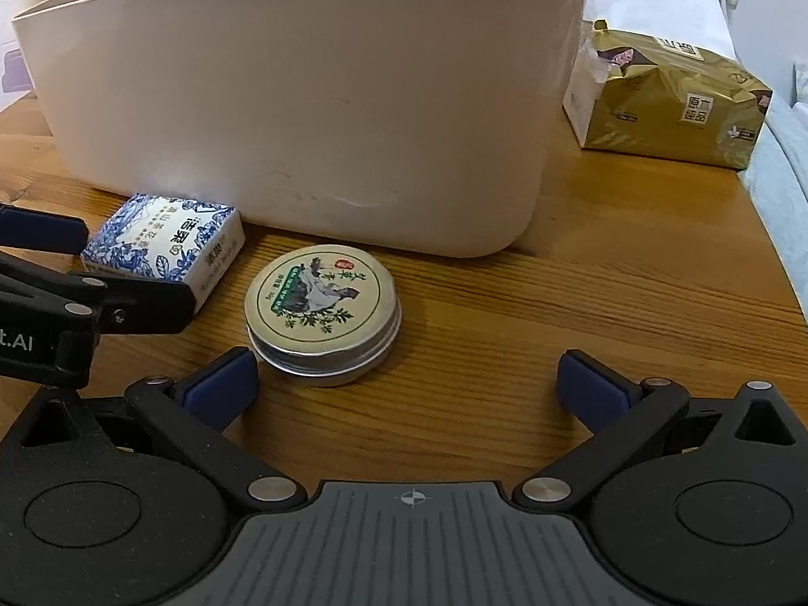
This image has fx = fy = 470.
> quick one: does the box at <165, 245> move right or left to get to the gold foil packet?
right
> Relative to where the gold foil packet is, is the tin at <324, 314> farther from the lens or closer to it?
closer
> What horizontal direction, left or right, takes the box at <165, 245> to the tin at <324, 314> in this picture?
right
